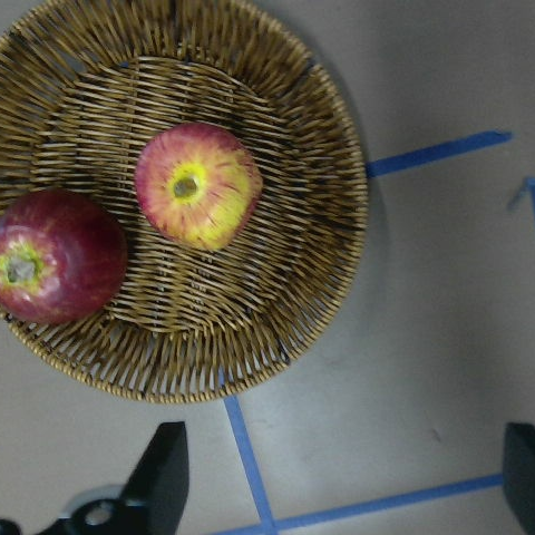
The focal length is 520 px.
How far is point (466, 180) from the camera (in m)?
0.345
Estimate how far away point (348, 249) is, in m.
0.325
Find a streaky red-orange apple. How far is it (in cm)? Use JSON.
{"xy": [197, 178], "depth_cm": 28.3}
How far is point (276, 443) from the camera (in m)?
0.387
